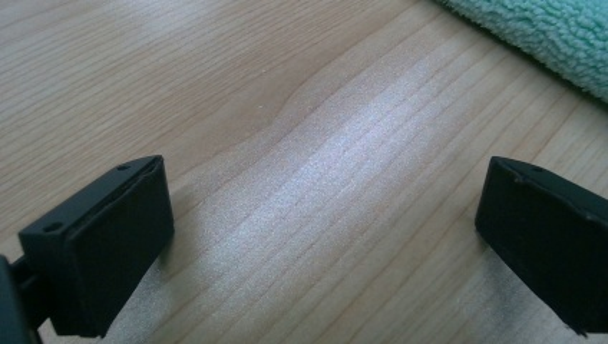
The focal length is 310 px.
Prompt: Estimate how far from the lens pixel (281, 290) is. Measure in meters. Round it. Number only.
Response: 0.09

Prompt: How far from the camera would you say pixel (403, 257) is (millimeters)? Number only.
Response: 92

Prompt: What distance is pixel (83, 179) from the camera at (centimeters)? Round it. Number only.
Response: 10

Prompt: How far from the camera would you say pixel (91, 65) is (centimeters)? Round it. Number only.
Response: 12

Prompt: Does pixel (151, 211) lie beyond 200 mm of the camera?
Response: No

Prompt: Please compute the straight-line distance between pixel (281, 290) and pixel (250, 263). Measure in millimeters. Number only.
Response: 12

